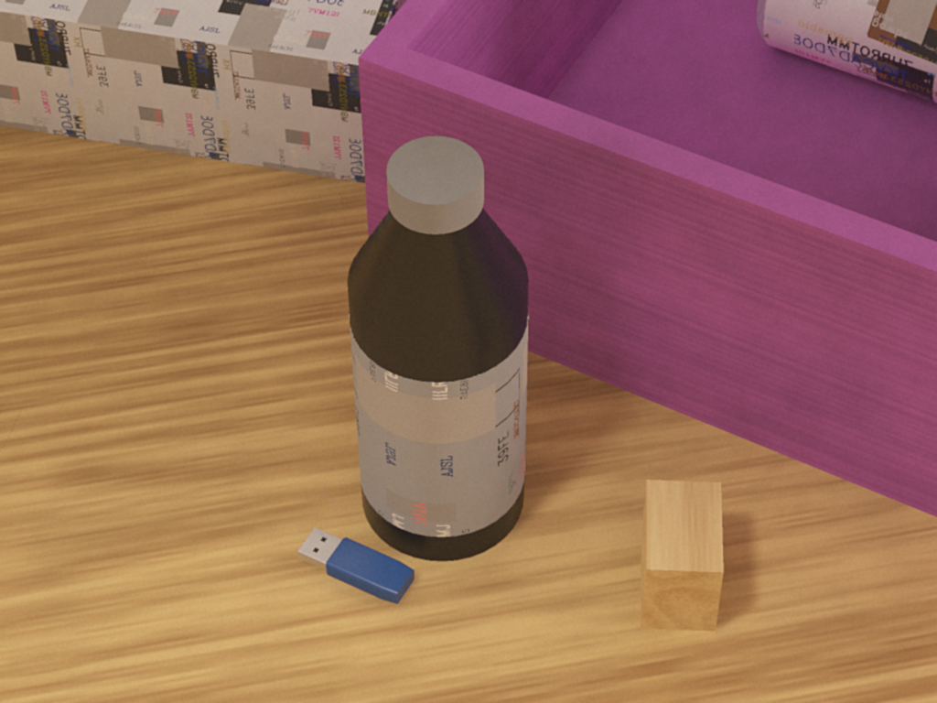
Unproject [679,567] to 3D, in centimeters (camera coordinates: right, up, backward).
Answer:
(7.1, -7.2, -76.2)

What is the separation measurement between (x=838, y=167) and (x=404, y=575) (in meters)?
0.270

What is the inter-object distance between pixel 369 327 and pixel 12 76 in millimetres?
276

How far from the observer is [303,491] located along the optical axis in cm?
82.8

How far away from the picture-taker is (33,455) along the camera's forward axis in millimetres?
840

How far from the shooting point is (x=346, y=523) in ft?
2.685

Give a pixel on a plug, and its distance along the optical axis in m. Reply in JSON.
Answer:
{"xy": [358, 565], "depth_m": 0.797}

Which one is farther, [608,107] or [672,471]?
[608,107]

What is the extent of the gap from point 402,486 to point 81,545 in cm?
12.2

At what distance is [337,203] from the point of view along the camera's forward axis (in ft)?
3.031

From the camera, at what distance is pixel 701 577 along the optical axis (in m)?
0.763

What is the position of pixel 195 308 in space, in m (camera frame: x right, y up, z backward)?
(-0.107, 0.017, -0.887)

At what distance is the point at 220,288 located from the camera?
2.931 feet

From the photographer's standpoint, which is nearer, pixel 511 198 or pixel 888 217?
pixel 511 198

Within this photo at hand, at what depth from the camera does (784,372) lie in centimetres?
80.5

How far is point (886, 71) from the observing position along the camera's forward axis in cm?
93.3

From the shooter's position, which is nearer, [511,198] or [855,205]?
[511,198]

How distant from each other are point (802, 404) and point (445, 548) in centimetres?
13.8
